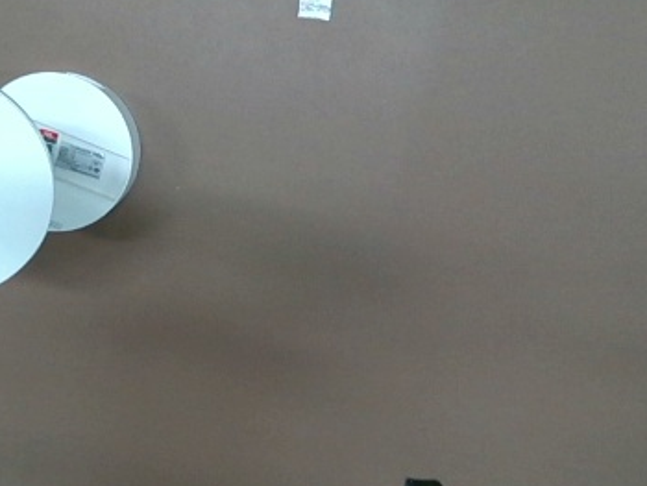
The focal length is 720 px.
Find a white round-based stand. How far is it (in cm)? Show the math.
Location: (87, 128)
Opposite edges: (58, 73), (105, 213)
Size in pixels = √((105 − 58)² + (213 − 73)²) = 148 px
True size ≈ 10.7 cm
Distance = focal length × true size / size in pixels = 720 × 10.7 / 148 = 52.1 cm
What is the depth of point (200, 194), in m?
0.56
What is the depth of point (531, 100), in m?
0.54
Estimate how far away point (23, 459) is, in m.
0.61
